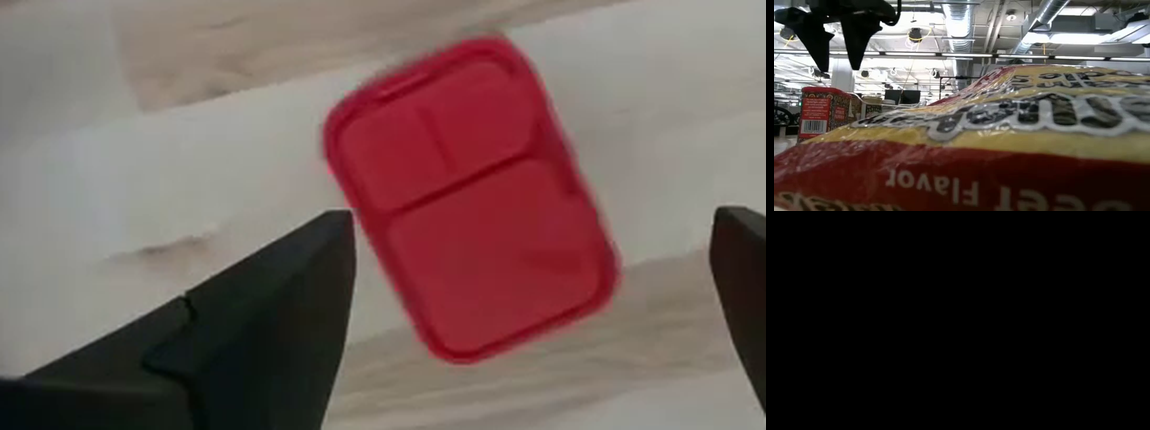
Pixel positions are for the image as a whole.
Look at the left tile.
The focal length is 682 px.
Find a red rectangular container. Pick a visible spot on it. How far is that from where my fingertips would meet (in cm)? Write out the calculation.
Where the fingertips would meet: pixel (545, 241), depth ≈ 11.0 cm
Red rectangular container: pixel (473, 197), depth ≈ 14.4 cm
Ahead = object depth - fingertip depth = 14.4 - 11.0 = 3.4 cm
Right of the fingertips ≈ -1.2 cm
Down from the fingertips ≈ -0.3 cm
Distance = sqrt(ahead^2 + right^2 + down^2) = sqrt(3.4^2 + (-1.2)^2 + (-0.3)^2) = 3.6 cm
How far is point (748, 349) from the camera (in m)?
0.096
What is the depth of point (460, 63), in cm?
13.9
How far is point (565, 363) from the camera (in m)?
0.238
